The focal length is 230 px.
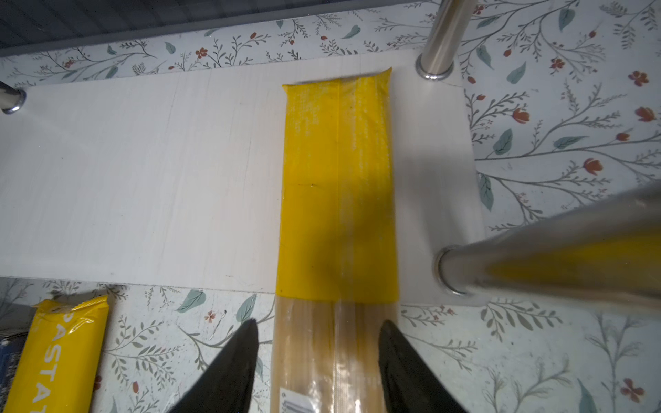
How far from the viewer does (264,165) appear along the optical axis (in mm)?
195

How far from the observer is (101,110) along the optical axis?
0.24 meters

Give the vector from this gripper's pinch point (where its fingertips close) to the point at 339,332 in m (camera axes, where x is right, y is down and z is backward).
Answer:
(0.010, 0.016, -0.033)

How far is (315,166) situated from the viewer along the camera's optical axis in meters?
0.16

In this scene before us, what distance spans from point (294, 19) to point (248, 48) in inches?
3.13

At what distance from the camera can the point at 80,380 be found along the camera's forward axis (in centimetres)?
21.6

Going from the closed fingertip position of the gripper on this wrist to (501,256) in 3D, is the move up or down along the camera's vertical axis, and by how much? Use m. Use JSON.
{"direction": "up", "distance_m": 0.030}

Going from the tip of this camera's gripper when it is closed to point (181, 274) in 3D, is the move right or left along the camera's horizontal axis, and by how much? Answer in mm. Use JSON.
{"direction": "left", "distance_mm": 109}

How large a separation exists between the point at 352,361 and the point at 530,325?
0.18 m

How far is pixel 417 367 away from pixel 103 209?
268 mm

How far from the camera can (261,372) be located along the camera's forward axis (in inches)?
8.41

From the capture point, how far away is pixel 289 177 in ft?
0.54

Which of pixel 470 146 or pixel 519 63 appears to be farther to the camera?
pixel 519 63

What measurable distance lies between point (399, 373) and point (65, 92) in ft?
1.32

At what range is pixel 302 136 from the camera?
0.17 m

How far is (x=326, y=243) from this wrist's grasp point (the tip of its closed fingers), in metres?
0.06

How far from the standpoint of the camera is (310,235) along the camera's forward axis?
149 mm

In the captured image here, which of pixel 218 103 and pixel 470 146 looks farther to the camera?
pixel 218 103

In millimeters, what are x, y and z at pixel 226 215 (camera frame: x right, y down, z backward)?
(-76, 10, -188)

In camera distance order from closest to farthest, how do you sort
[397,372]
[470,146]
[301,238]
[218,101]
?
[397,372] < [301,238] < [470,146] < [218,101]

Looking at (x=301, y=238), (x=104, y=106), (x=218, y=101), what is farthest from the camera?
(x=104, y=106)

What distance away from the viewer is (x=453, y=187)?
0.17m

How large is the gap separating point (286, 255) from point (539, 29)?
37.9 centimetres

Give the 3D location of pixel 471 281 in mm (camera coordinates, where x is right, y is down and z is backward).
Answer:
(78, 38, -120)

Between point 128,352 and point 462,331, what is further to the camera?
point 128,352

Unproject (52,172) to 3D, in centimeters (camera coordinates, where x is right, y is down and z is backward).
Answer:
(-26.8, -2.8, -23.1)

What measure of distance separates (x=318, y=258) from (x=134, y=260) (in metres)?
0.16
